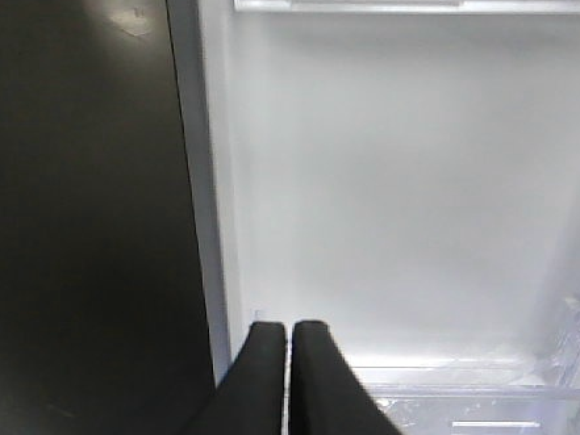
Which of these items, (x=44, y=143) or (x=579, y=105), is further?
(x=44, y=143)

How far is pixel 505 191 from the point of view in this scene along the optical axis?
475 millimetres

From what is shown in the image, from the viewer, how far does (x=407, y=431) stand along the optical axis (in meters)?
0.553

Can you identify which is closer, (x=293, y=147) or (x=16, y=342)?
(x=293, y=147)

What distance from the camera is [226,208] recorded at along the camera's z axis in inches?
16.55

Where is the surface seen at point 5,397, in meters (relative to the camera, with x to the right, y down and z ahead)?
(-0.579, 0.368, 1.351)

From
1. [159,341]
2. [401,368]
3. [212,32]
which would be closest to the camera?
[212,32]

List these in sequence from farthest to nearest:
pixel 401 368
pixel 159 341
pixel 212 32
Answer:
pixel 159 341, pixel 401 368, pixel 212 32

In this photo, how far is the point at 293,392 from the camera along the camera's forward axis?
10.4 centimetres

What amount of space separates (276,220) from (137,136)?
5.633 feet

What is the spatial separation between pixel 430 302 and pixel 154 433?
897 mm

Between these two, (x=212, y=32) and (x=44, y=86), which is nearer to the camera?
(x=212, y=32)

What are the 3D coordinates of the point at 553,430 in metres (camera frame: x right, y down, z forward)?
(0.224, 0.181, 0.563)

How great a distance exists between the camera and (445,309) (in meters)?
0.553

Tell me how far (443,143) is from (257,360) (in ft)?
1.210

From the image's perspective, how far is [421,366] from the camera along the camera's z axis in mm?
578

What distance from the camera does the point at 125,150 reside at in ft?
6.682

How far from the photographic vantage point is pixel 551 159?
458 millimetres

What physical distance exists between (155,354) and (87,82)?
1.315 m

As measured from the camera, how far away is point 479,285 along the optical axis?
537 mm

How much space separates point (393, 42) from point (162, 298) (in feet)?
4.077

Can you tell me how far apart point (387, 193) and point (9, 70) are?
2341 millimetres

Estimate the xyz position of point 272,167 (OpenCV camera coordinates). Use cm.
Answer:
(-1.1, -3.4, 43.7)
